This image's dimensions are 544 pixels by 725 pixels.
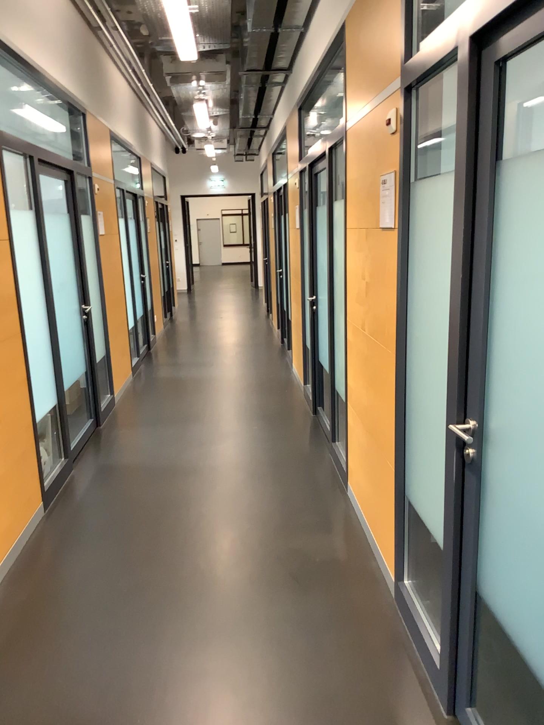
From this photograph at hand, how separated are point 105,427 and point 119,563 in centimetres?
217

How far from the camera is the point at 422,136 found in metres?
2.07

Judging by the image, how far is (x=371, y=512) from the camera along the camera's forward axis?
3049 mm

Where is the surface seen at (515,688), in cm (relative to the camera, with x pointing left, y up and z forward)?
(-85, -116, 210)

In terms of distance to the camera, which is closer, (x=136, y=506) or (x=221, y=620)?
(x=221, y=620)

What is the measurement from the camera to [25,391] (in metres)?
3.30

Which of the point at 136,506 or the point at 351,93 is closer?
the point at 351,93

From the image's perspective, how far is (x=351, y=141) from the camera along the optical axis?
2.72 m

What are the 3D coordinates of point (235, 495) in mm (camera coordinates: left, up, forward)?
(216, -858, 3658)

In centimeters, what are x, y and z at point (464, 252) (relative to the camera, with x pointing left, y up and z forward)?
(-53, 28, 166)

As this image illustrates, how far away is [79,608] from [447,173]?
2.28 m

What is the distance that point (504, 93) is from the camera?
2.52 meters

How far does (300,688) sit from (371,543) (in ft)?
3.27

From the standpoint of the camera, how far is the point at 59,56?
4367 millimetres

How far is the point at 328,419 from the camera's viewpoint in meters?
4.88

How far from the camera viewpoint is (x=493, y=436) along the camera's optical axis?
164 centimetres

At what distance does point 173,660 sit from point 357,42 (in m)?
2.61

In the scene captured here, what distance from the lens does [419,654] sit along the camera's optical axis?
2.22 m

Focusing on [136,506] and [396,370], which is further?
[136,506]

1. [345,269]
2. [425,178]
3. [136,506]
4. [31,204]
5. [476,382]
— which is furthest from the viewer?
[31,204]

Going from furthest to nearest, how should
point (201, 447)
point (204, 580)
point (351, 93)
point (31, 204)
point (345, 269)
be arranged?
1. point (201, 447)
2. point (31, 204)
3. point (345, 269)
4. point (204, 580)
5. point (351, 93)

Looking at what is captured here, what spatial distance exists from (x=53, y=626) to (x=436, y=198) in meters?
2.25

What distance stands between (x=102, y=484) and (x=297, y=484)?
1260 millimetres
